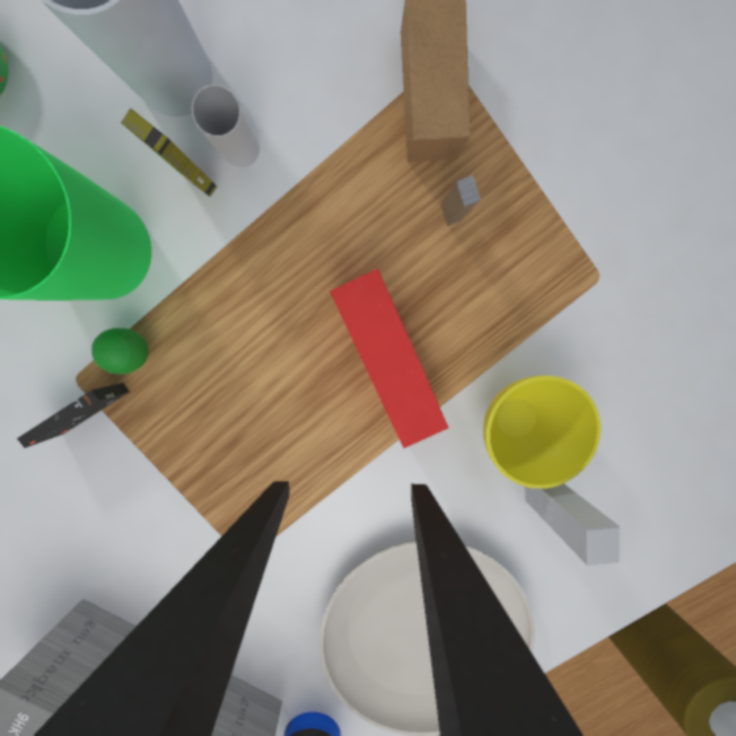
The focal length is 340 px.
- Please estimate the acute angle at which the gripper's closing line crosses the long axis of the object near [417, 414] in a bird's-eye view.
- 65 deg
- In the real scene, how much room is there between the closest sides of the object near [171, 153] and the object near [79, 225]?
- 2 in
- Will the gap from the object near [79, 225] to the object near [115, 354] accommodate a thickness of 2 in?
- no
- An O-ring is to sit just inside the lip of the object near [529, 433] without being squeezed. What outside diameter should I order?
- 3 in
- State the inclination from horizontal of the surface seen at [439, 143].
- 88 deg
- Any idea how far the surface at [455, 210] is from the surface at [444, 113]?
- 3 in
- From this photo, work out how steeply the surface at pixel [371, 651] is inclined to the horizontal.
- 0 deg
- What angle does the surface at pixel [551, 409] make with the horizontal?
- 50 deg
